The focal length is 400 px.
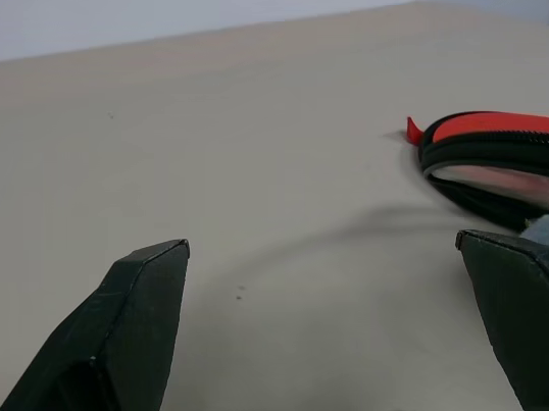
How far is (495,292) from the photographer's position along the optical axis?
3.43 inches

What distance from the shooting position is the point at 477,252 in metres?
0.097

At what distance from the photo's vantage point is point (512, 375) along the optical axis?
79 millimetres

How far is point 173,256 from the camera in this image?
9.3cm

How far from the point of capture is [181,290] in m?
0.100

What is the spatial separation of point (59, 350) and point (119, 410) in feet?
0.044

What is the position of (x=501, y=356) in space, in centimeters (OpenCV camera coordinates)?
(4.8, 3.2, 8.4)

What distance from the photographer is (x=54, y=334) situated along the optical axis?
2.54 inches

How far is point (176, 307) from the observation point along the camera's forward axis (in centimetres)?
9.3

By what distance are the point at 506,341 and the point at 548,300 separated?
1.7 centimetres

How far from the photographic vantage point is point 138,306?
0.235 ft

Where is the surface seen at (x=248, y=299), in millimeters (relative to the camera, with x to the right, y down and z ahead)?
(-11, 42, 178)

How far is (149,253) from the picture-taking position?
0.285 ft

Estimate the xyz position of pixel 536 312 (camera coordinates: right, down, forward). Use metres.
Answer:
(0.048, 0.020, 0.072)
